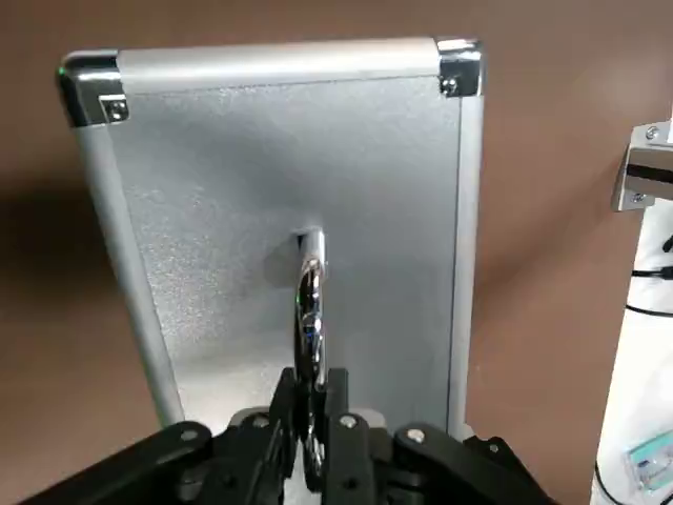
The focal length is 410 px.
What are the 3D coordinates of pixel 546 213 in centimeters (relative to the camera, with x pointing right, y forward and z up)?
(19.2, 37.4, 4.2)

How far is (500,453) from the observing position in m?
0.253

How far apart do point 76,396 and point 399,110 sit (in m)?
0.350

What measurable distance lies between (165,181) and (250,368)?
88 mm

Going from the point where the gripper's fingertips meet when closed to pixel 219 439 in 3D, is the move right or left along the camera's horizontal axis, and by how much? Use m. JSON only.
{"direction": "left", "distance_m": 0.024}

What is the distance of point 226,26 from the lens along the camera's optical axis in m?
0.268

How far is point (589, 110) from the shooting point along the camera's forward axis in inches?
13.62

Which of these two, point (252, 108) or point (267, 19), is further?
point (267, 19)

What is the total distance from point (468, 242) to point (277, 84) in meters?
0.103

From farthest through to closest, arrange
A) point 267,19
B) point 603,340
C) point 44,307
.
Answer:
1. point 603,340
2. point 44,307
3. point 267,19

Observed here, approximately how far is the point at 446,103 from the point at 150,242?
12.5cm

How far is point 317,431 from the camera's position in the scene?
131mm

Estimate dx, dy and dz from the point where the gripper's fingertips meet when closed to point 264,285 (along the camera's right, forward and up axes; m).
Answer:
(-0.022, 0.011, 0.039)

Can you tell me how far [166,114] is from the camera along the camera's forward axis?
139 mm

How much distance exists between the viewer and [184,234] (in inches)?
6.04

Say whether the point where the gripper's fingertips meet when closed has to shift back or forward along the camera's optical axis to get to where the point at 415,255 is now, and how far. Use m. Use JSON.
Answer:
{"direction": "forward", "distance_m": 0.021}

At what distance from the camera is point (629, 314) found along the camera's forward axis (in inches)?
17.68

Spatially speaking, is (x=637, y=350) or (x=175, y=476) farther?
(x=637, y=350)

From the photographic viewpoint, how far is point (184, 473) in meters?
0.098

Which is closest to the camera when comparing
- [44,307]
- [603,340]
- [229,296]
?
[229,296]

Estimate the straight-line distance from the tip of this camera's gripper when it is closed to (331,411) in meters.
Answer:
0.039

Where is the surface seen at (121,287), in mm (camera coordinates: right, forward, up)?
(-85, 160, -12)

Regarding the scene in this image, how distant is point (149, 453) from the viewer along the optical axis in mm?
96

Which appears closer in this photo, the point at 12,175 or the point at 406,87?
the point at 406,87

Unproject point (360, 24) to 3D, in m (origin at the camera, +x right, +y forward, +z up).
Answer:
(0.015, 0.284, 0.164)

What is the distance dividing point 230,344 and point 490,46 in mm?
290

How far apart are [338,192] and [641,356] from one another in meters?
0.502
